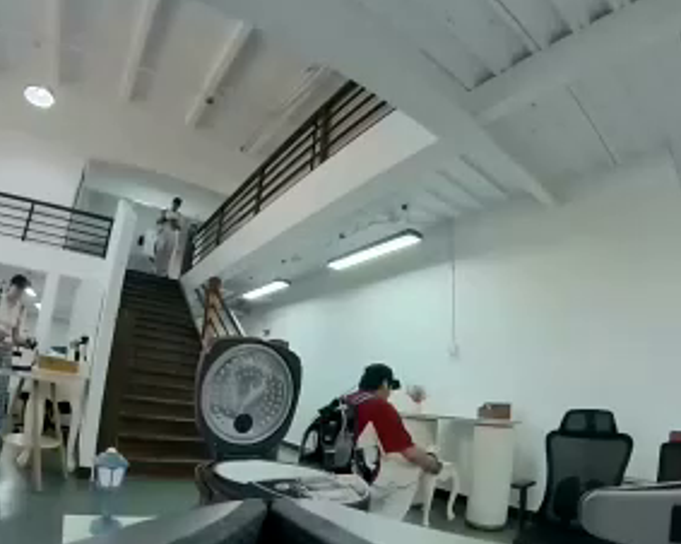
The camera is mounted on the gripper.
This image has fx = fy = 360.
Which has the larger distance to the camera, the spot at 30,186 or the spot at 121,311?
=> the spot at 30,186
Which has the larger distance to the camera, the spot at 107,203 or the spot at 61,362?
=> the spot at 107,203
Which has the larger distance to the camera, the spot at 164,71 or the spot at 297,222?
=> the spot at 164,71
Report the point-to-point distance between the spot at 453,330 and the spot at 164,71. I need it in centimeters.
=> 548cm
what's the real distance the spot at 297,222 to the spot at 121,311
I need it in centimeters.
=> 175cm
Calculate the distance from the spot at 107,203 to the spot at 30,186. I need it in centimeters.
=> 132cm
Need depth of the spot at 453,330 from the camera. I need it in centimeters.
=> 327cm
